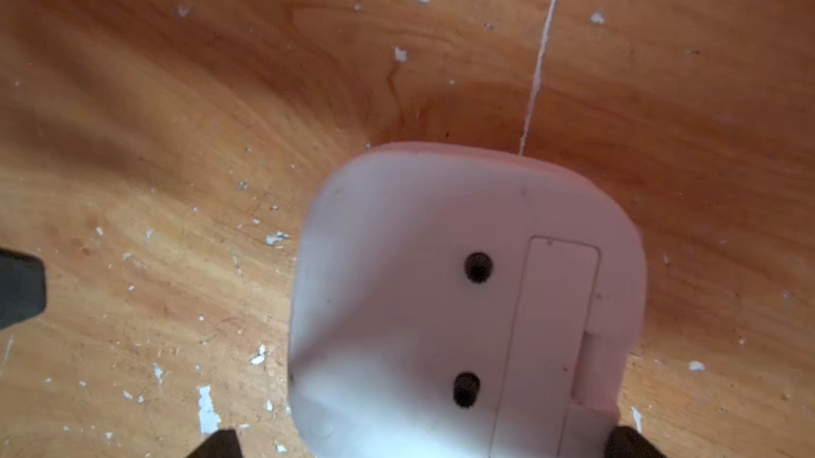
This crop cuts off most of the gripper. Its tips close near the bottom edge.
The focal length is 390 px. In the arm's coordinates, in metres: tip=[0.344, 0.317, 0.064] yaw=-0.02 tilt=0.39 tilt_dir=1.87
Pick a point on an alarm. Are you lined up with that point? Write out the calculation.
Alarm: at (452, 329)
Spot straight below the gripper: (429, 441)
Offset right in the image: about 0.005 m
Offset up in the image: about 0.028 m
Image right, in the arm's axes = (cos(yaw), sin(yaw)) = (cos(-0.02), sin(-0.02)) = (1.000, -0.020)
Image up, in the arm's axes = (-sin(yaw), cos(yaw)) = (0.020, 1.000)
Move = offset right * image right + offset up * image up = 0.005 * (1.000, -0.020) + 0.028 * (0.020, 1.000) = (0.006, 0.028) m
Goal = tip + move = (0.344, 0.317) + (0.006, 0.028) = (0.350, 0.345) m
Length of the move = sqrt(0.006^2 + 0.028^2) = 0.029 m
Lined up (within 0.02 m)? 0.029 >= 0.02, so no
